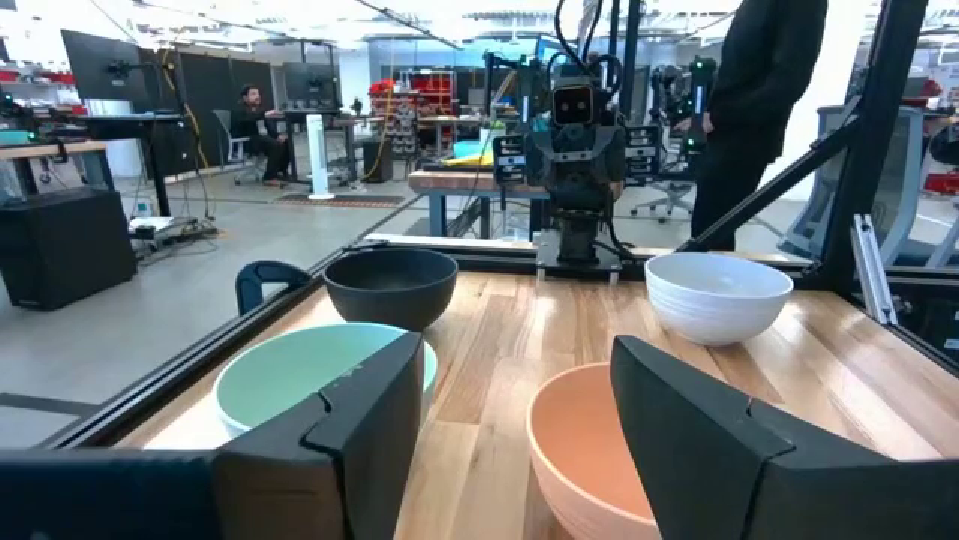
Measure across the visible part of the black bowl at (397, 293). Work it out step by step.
Real size ≈ 14.7 cm
Edges: (323, 274), (450, 295)
Apparent size = √((450 - 323)² + (295 - 274)²) = 129 px
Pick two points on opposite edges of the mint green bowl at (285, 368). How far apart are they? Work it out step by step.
Real size ≈ 12.8 cm
Edges: (218, 408), (360, 323)
Apparent size = √((360 - 218)² + (408 - 323)²) = 165 px
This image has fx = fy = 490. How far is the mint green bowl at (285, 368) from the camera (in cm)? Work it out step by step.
Depth = focal length · real size / apparent size = 490 · 12.8 / 165 = 38.0 cm
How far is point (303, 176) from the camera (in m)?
5.652
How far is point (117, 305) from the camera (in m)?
2.827
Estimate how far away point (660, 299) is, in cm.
53.7
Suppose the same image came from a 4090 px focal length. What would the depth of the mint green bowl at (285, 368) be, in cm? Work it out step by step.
Depth = focal length · real size / apparent size = 4090 · 12.8 / 165 = 317.3 cm
